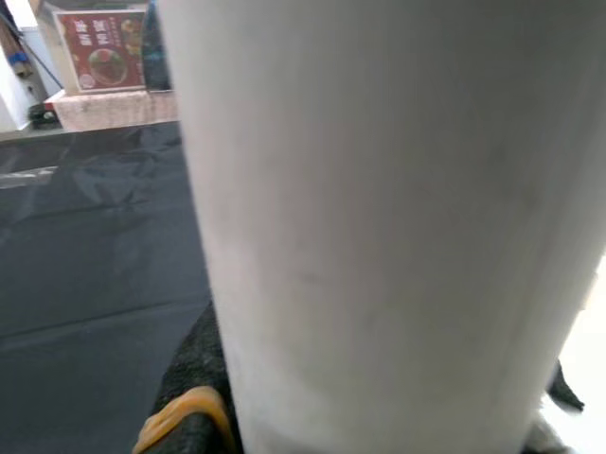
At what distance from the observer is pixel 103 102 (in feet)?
3.00

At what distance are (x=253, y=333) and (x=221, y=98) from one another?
0.119ft

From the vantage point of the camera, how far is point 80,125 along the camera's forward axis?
921 millimetres

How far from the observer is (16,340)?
0.28 meters

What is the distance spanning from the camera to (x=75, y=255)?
1.195ft

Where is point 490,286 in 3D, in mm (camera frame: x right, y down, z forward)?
(24, 8, 50)

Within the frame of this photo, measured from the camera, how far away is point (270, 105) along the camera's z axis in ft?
0.15

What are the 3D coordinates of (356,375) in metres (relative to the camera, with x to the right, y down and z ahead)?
(0.008, 0.024, 0.058)

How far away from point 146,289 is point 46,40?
0.89 meters

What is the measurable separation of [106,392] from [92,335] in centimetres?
5.7

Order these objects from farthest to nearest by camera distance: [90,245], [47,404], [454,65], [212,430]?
[90,245] → [47,404] → [212,430] → [454,65]

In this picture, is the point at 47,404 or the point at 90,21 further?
the point at 90,21

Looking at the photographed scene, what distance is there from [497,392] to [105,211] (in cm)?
45.1

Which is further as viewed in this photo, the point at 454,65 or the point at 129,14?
the point at 129,14

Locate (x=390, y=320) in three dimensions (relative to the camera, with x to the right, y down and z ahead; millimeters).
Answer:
(12, 14, 53)

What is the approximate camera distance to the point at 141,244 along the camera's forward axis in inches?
14.77

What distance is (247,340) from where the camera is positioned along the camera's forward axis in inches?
2.50

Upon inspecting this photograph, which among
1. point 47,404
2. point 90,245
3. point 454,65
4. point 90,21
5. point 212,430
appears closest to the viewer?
point 454,65

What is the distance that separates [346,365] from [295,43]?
45 mm

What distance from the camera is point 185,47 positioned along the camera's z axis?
0.05 m

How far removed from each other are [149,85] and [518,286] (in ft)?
3.37

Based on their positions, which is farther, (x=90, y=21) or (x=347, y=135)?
(x=90, y=21)

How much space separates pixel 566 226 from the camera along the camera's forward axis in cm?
4.7
